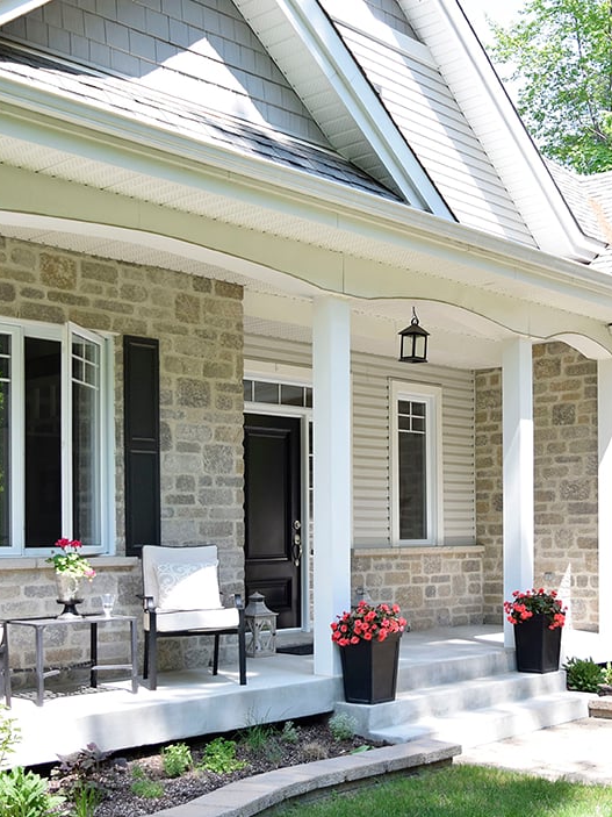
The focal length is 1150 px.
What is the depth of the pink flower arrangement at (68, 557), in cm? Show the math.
Opposite edges: (46, 561), (88, 561)
True size: about 25.5 cm
Size in the image = 88 - 46 = 42 px
Depth = focal length * true size / size in the image = 1150 * 25.5 / 42 = 698.2 cm
